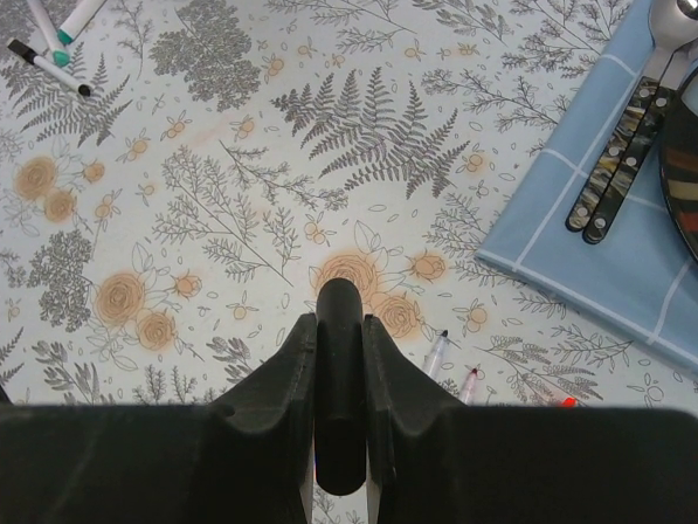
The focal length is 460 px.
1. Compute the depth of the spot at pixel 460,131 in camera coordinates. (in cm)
approx. 32.8 centimetres
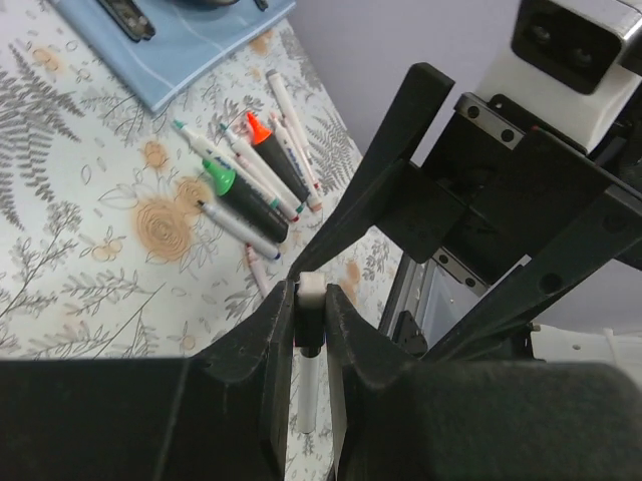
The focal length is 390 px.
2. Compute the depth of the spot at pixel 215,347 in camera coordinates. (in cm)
approx. 8.6 centimetres
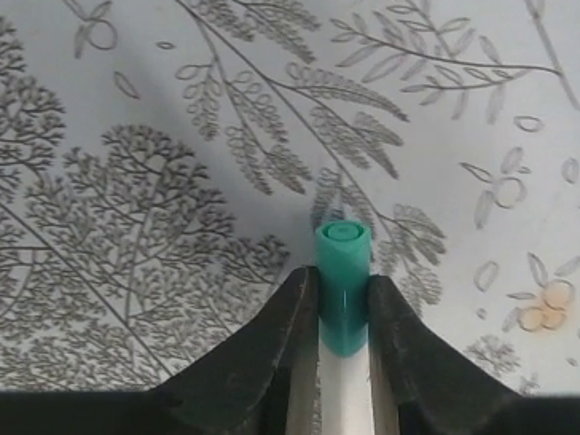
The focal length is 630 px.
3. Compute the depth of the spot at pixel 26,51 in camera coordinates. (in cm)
approx. 12.7 centimetres
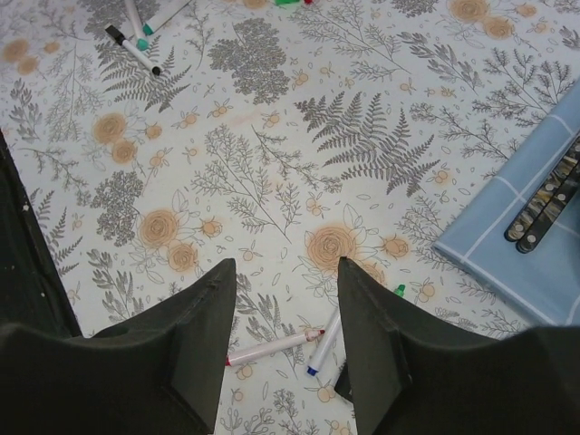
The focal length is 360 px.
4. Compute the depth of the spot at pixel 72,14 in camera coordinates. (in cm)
approx. 48.1 centimetres
